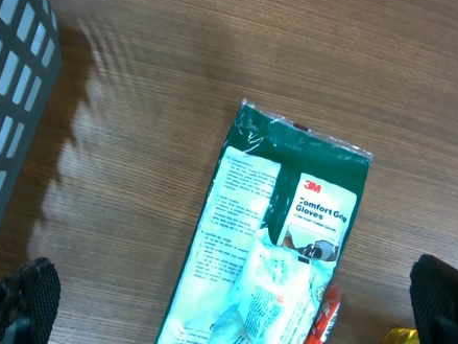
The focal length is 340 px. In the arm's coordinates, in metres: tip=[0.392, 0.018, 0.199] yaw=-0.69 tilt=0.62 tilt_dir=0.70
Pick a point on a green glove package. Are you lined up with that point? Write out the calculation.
Green glove package: pixel (284, 193)
Where the gripper would land if lowered straight down: (206, 230)
Error right in the picture ≈ 0.068 m
Error up in the picture ≈ 0.031 m
Picture right, in the arm's axes = (cos(yaw), sin(yaw)) = (cos(-0.69), sin(-0.69)) = (0.771, -0.637)
Picture up, in the arm's axes = (-sin(yaw), cos(yaw)) = (0.637, 0.771)
Move = error right × picture right + error up × picture up = 0.068 × (0.771, -0.637) + 0.031 × (0.637, 0.771) = (0.072, -0.019) m
New position = tip + move = (0.392, 0.018) + (0.072, -0.019) = (0.464, -0.001) m
Length of the move = √(0.072² + (-0.019)²) = 0.074 m
Lined up (within 0.02 m)? 0.074 ≥ 0.02, so no
